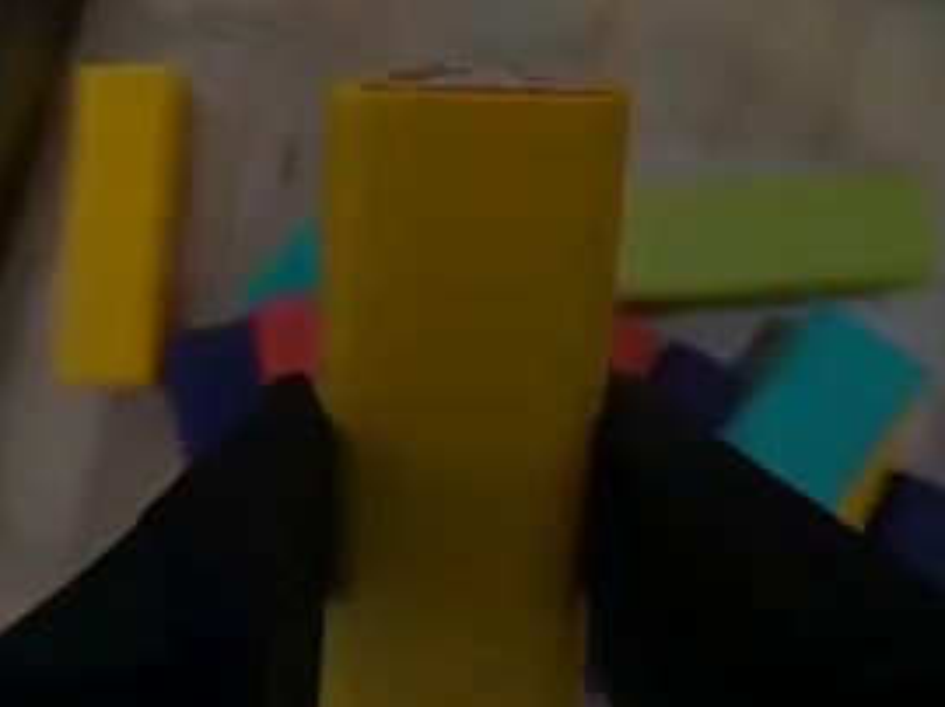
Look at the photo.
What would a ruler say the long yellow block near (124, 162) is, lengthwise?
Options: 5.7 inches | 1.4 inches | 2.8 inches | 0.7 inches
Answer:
2.8 inches
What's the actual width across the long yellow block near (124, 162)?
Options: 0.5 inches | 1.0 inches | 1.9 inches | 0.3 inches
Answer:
1.0 inches
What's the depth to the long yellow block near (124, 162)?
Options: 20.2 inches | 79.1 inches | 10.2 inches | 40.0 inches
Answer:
10.2 inches
